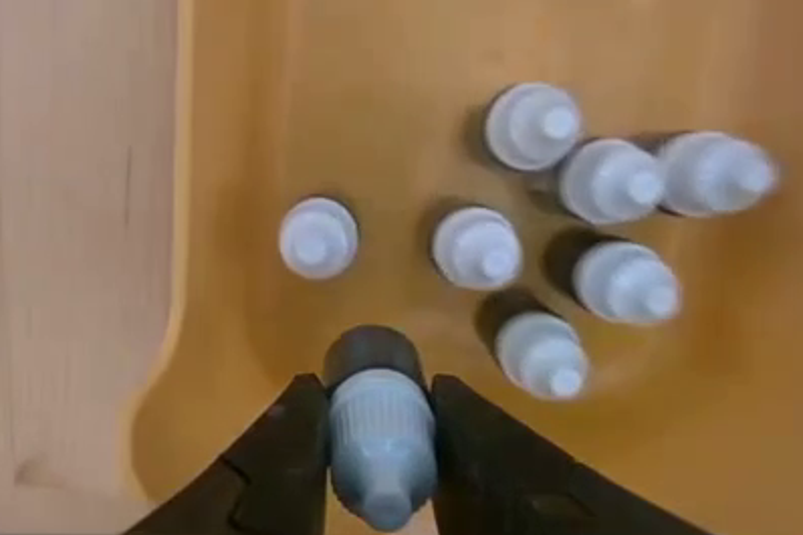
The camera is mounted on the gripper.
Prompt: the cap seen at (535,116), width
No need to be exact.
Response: 2 cm

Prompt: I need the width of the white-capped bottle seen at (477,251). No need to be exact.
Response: 2 cm

